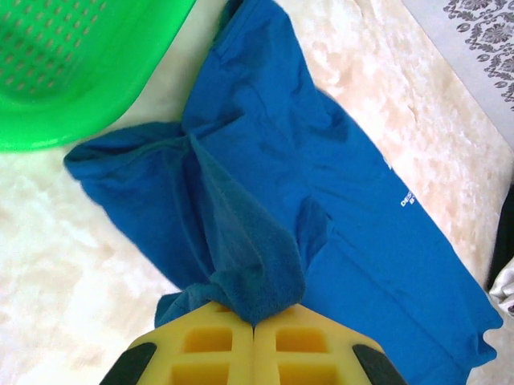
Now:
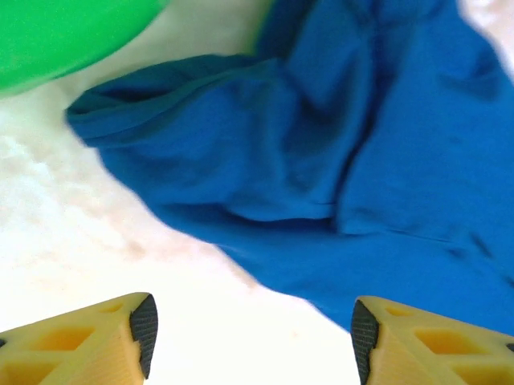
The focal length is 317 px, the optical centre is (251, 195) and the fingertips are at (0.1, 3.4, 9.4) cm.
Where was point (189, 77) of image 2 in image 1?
[144, 137]
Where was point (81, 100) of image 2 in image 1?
[74, 151]
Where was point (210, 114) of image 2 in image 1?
[149, 168]
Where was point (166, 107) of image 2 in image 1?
[126, 162]
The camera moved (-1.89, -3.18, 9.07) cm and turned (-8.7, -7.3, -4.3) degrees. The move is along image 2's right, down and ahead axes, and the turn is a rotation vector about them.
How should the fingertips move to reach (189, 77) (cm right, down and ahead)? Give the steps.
Match in image 1: (144, 137)
Lens distortion: small
Corrected for the turn = (144, 137) rotated by (8.7, 7.3, 4.3) degrees = (190, 82)
Disparity in y = 82 - 77 = 5 px, too small to triangulate
Estimated depth ≈ 14.3 cm
Right of the camera = (x - centre x) · depth / focal length = (189 - 251) · 14.3 / 317 = -2.8 cm
Down from the camera = (y - centre y) · depth / focal length = (77 - 195) · 14.3 / 317 = -5.3 cm
From the fingertips = (right, down, depth) - fingertips = (-2.8, -5.3, 14.3) - (0.1, 3.4, 9.4) = (-2.9, -8.7, 4.9) cm
Between the fingers? no
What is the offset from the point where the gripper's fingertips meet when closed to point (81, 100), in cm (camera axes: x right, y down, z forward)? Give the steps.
Match in image 1: (74, 151)
Lens distortion: small
Corrected for the turn = (74, 151) rotated by (8.7, 7.3, 4.3) degrees = (124, 93)
Disparity in x = 124 - 81 = 43 px
Pixels from centre = 124 - 251 = -127 px
Depth = (focal length · move right - pixels from centre · move ahead) / disparity = (317 · (-1.89) - (-127) · 9.07) / 43 = (-599.13 - (-1151.89)) / 43 = 552.76 / 43 = 12.9 cm
Right of the camera ≈ -7.1 cm
Down from the camera ≈ -3.9 cm
From the fingertips = (right, down, depth) - fingertips = (-7.1, -3.9, 12.9) - (0.1, 3.4, 9.4) = (-7.2, -7.3, 3.5) cm
Between the fingers? no
